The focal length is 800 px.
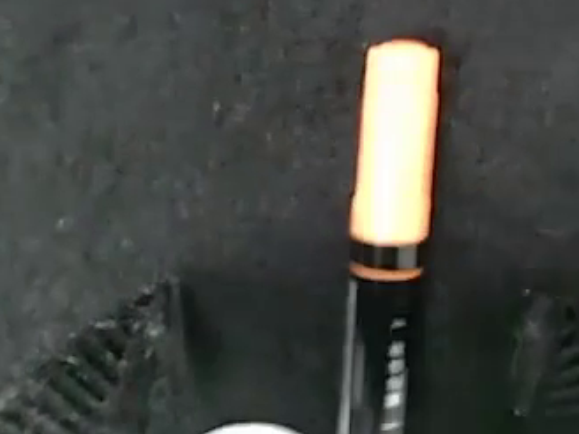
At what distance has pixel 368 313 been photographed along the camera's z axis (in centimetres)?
12.3

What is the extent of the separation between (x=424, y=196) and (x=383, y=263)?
0.46 inches

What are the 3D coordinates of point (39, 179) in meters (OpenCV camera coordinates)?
(-0.039, -0.006, 0.122)

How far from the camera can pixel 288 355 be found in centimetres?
13.0

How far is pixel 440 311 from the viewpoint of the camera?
12.7cm

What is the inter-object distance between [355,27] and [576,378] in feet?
0.183

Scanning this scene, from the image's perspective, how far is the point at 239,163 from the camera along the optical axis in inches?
4.74

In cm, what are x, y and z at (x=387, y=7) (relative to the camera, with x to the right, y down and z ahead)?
(1.4, -2.9, 11.3)

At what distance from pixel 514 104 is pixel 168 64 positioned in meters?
0.050

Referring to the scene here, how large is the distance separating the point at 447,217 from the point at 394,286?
13 mm

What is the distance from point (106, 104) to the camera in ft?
0.389

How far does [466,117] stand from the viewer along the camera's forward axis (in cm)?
11.7

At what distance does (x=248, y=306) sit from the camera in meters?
0.128

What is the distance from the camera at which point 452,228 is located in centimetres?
12.4

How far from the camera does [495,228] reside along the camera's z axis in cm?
12.2

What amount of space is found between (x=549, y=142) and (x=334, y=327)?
0.140 ft

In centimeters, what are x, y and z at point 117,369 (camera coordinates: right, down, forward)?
(-2.4, 2.1, 10.9)

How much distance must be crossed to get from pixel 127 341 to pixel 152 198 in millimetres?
23
